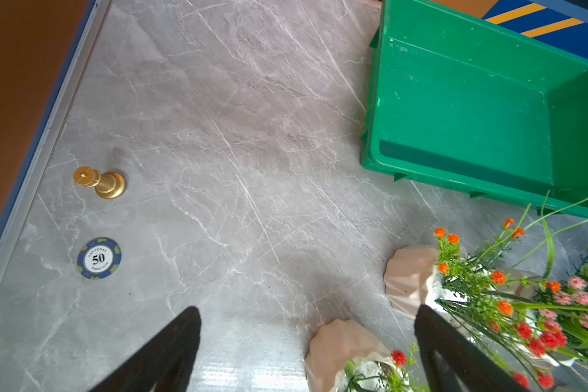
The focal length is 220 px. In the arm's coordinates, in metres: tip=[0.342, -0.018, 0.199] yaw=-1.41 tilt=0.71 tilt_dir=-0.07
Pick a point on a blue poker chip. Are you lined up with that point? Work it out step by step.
Blue poker chip: at (99, 255)
Going straight down, the gripper lands at: (280, 271)
Error right in the picture: about -0.194 m
Error up in the picture: about 0.019 m
Picture right, in the arm's axes = (cos(yaw), sin(yaw)) = (cos(-1.41), sin(-1.41)) = (0.160, -0.987)
Picture up, in the arm's axes = (-sin(yaw), cos(yaw)) = (0.987, 0.160)
Move = error right * picture right + error up * picture up = -0.194 * (0.160, -0.987) + 0.019 * (0.987, 0.160) = (-0.012, 0.195) m
Target = tip + move = (0.342, -0.018) + (-0.012, 0.195) = (0.330, 0.177) m
Length of the move = sqrt((-0.012)^2 + 0.195^2) = 0.195 m
Lined up (within 0.02 m)? 0.195 >= 0.02, so no
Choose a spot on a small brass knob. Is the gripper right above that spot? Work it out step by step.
Small brass knob: at (108, 182)
Going straight down, the gripper lands at: (280, 271)
Error right in the picture: about -0.187 m
Error up in the picture: about 0.091 m
Picture right, in the arm's axes = (cos(yaw), sin(yaw)) = (cos(-1.41), sin(-1.41)) = (0.160, -0.987)
Picture up, in the arm's axes = (-sin(yaw), cos(yaw)) = (0.987, 0.160)
Move = error right * picture right + error up * picture up = -0.187 * (0.160, -0.987) + 0.091 * (0.987, 0.160) = (0.060, 0.199) m
Target = tip + move = (0.342, -0.018) + (0.060, 0.199) = (0.402, 0.181) m
Length of the move = sqrt(0.060^2 + 0.199^2) = 0.208 m
Lined up (within 0.02 m)? 0.208 >= 0.02, so no
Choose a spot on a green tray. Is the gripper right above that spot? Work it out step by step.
Green tray: at (484, 112)
Going straight down, the gripper lands at: (280, 271)
Error right in the picture: about 0.337 m
Error up in the picture: about 0.235 m
Picture right, in the arm's axes = (cos(yaw), sin(yaw)) = (cos(-1.41), sin(-1.41)) = (0.160, -0.987)
Picture up, in the arm's axes = (-sin(yaw), cos(yaw)) = (0.987, 0.160)
Move = error right * picture right + error up * picture up = 0.337 * (0.160, -0.987) + 0.235 * (0.987, 0.160) = (0.286, -0.295) m
Target = tip + move = (0.342, -0.018) + (0.286, -0.295) = (0.628, -0.313) m
Length of the move = sqrt(0.286^2 + (-0.295)^2) = 0.411 m
Lined up (within 0.02 m)? 0.411 >= 0.02, so no
